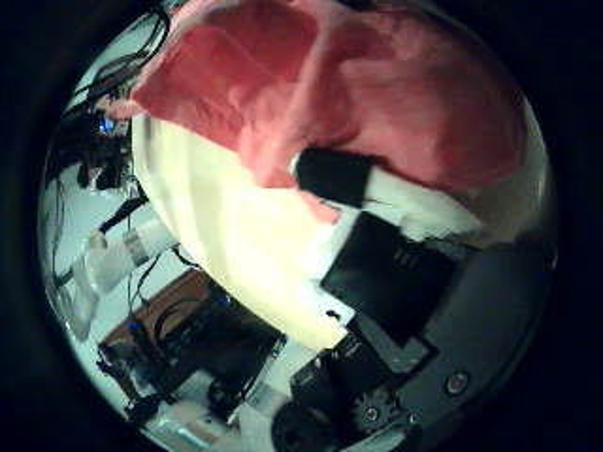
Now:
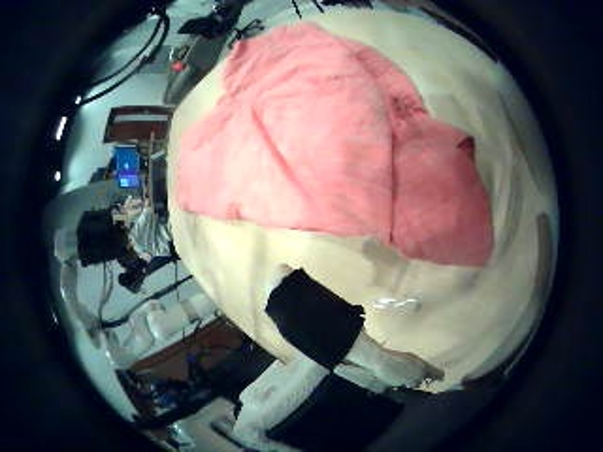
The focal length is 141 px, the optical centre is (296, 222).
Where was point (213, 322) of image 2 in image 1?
[189, 273]
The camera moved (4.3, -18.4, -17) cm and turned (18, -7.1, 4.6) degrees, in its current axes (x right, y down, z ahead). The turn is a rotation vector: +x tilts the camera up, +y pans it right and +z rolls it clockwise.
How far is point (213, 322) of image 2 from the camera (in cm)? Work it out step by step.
Same point in image 1: (189, 273)
Lens distortion: too large to triangulate
Depth by eye ≈ 130.5 cm
